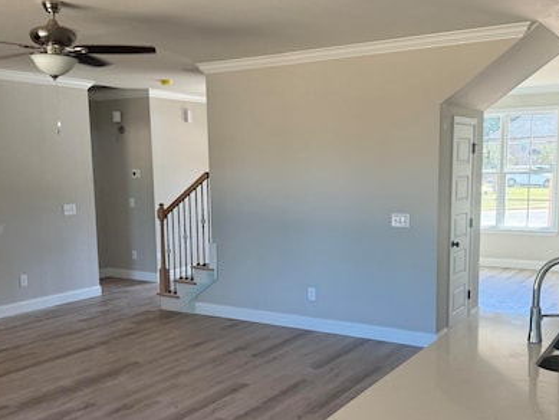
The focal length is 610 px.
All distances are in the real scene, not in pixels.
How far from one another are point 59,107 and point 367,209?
3.97 metres

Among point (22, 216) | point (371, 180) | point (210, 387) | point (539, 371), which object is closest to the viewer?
point (539, 371)

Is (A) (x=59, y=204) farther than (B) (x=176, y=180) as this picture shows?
No

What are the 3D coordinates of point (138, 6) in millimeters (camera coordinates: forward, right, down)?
(4026, -911, -1310)

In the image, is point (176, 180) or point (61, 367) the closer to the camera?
point (61, 367)

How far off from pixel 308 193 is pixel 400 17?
203cm

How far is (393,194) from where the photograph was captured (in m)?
5.49

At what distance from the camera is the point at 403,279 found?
5.49 m

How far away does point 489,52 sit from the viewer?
4.94 m

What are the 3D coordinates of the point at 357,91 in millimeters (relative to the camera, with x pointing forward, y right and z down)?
(5598, 706, -1072)

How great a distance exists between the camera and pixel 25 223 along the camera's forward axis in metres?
6.90

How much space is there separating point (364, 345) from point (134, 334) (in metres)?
2.29

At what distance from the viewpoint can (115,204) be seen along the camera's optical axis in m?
9.09

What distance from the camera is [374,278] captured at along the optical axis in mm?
5647

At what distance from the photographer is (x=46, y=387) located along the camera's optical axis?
455 centimetres

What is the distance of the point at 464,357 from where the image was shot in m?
2.23

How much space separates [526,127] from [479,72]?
505 centimetres

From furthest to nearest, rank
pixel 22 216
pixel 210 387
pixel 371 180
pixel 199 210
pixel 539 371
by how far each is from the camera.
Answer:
pixel 199 210
pixel 22 216
pixel 371 180
pixel 210 387
pixel 539 371

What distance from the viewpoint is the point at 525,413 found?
1696 millimetres

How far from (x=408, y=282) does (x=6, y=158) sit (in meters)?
4.50

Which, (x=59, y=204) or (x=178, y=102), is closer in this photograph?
(x=59, y=204)

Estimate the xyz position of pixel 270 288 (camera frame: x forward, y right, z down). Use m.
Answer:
(6.30, -0.09, 0.82)

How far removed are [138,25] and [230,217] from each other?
2493 mm
